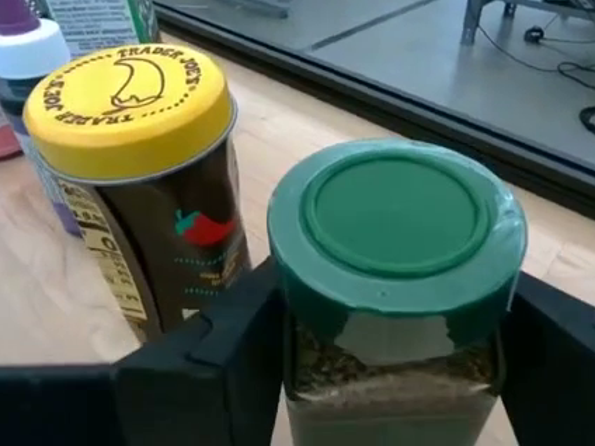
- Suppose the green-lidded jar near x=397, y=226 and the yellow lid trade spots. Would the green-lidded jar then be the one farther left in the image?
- Yes.
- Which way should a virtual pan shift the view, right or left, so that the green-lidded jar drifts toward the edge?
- Left.
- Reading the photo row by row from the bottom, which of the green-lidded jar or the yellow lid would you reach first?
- The green-lidded jar.
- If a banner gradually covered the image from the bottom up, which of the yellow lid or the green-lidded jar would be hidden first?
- The green-lidded jar.
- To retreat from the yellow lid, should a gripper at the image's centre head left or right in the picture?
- Right.
